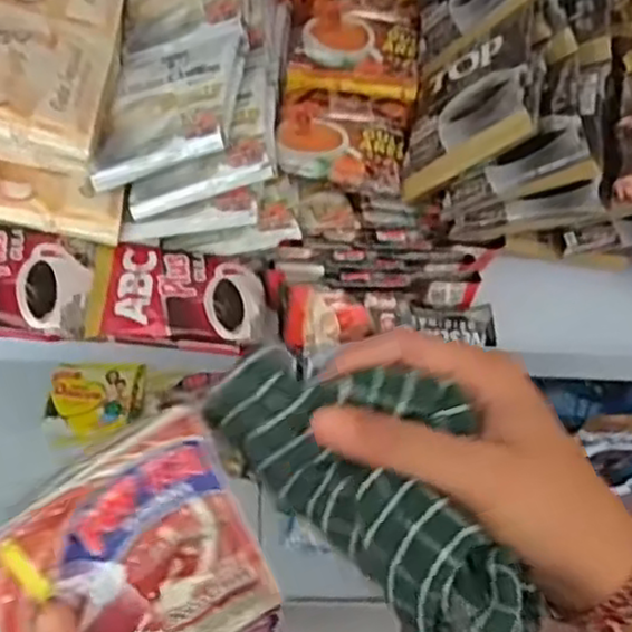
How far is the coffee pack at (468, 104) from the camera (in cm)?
46.9
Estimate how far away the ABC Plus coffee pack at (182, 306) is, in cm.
47.3
